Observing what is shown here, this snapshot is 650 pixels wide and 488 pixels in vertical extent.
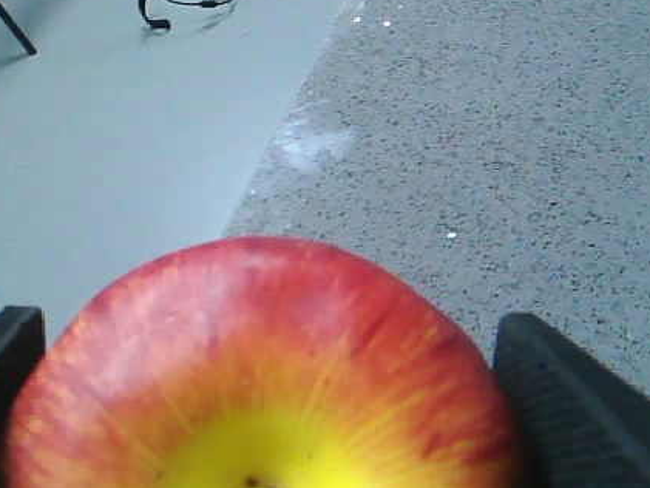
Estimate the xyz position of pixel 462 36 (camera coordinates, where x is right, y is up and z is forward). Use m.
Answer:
(0.101, 0.153, 0.558)

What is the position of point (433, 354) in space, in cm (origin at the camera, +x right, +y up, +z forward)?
(1.4, -1.4, 10.0)

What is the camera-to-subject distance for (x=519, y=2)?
1.897 ft

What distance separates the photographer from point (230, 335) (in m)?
0.097

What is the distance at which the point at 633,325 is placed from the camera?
1.427 ft

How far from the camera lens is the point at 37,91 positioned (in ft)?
5.469

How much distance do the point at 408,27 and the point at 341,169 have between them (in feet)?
0.476

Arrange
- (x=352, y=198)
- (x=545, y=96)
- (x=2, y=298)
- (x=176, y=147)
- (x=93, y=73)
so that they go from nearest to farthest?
(x=352, y=198) → (x=545, y=96) → (x=2, y=298) → (x=176, y=147) → (x=93, y=73)

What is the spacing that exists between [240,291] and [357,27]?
49.4cm

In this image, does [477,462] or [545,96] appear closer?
[477,462]

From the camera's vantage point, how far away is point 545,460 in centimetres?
9.6

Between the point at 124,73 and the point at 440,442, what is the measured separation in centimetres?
172.1

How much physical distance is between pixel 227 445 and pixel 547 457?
0.038 m

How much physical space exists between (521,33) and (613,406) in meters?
0.513

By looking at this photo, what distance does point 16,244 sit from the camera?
145.5 centimetres

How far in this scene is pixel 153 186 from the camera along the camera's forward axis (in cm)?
153.3

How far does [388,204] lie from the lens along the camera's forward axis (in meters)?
0.475

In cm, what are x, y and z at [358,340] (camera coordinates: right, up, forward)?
(0.4, -1.2, 9.9)

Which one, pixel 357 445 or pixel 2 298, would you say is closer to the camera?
pixel 357 445

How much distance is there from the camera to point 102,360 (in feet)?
0.319

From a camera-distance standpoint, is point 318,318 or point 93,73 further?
point 93,73

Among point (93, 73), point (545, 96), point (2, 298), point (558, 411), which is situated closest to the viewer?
point (558, 411)

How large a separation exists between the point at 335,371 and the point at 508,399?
0.025 metres
